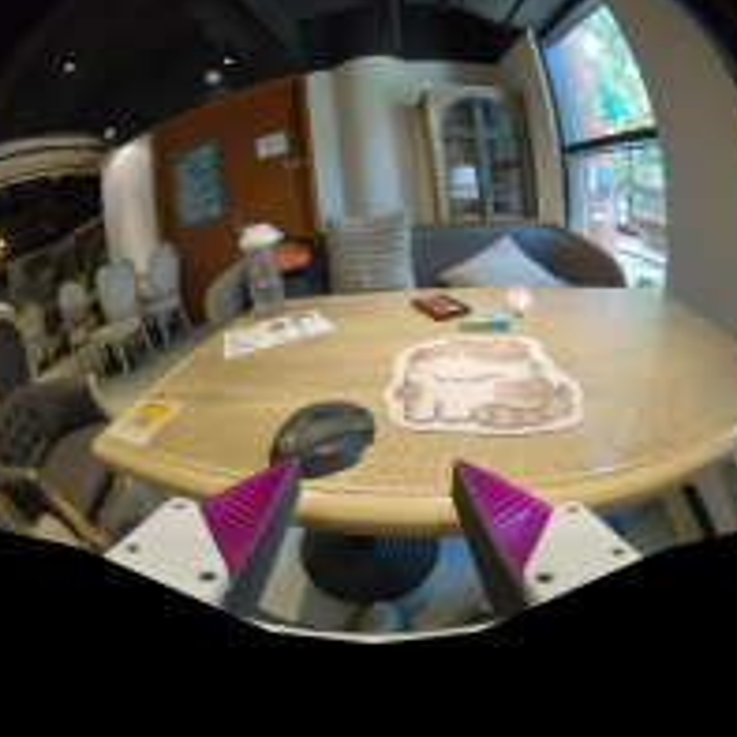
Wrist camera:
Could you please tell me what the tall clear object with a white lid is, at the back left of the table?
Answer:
It is a clear cup or bottle with a white lid.
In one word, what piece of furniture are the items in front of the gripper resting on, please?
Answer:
Table
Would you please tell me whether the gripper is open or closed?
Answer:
It is open.
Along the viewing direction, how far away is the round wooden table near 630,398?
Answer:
Approximately 307 millimetres.
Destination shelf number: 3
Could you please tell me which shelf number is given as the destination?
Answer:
Shelf number 3
